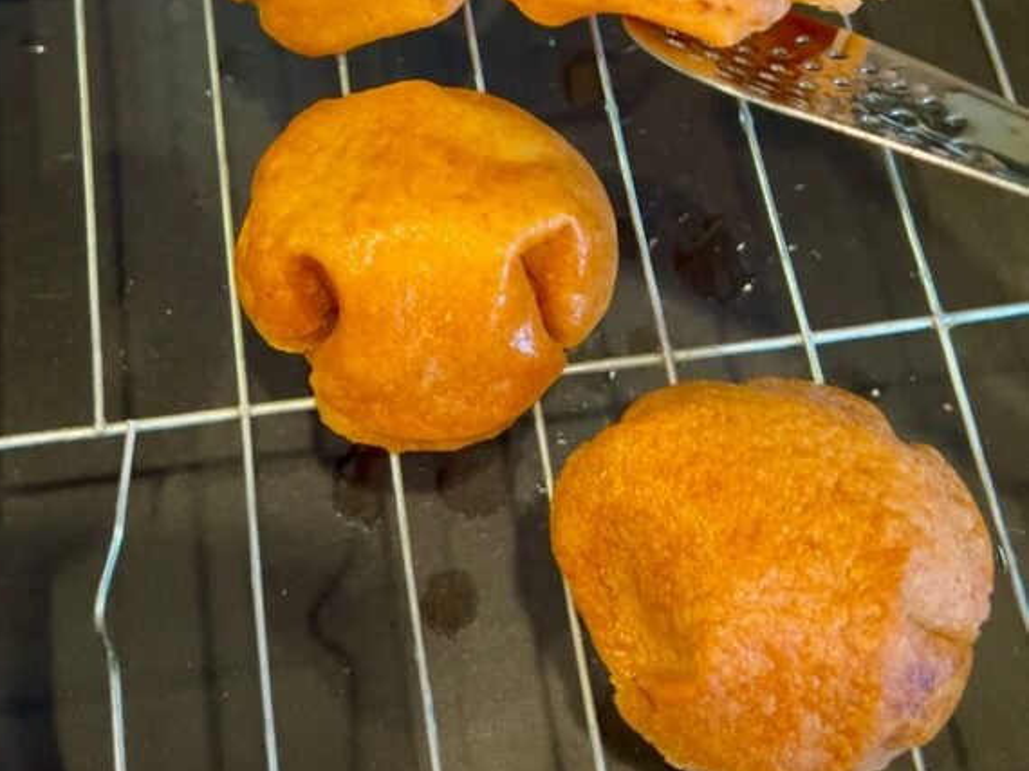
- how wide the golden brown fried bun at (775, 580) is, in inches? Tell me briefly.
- roughly 2.8 inches
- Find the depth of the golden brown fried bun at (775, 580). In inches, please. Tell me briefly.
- That's 13.6 inches.
